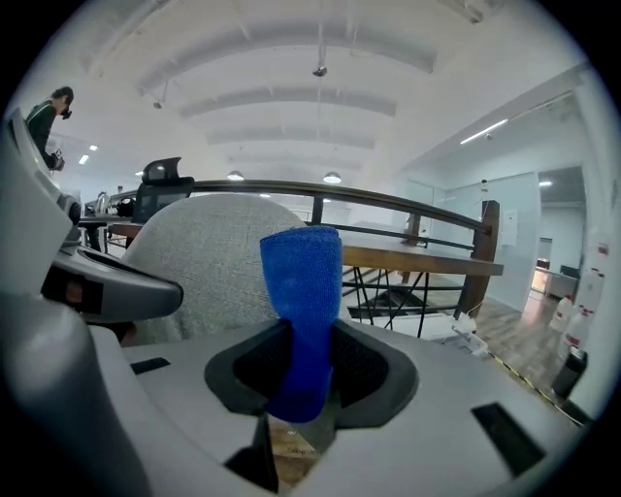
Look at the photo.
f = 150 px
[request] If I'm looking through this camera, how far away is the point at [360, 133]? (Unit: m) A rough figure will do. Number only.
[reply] 3.3
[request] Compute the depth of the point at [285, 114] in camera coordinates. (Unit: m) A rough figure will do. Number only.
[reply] 2.9
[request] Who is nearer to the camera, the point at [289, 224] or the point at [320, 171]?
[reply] point at [289, 224]
